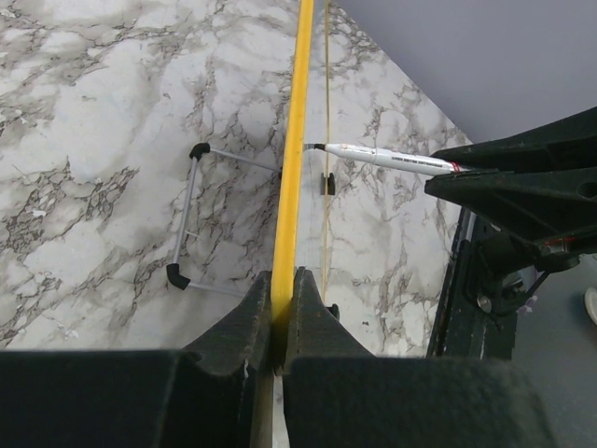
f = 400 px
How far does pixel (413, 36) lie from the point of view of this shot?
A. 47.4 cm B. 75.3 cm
B
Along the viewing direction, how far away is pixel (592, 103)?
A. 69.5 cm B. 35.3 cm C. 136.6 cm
A
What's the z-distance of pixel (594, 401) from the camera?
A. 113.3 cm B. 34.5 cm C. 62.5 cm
C
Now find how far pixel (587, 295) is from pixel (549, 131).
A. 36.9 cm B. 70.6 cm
B
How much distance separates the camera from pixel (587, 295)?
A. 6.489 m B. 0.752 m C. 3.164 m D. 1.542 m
B
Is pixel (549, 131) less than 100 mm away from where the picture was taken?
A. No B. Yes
A
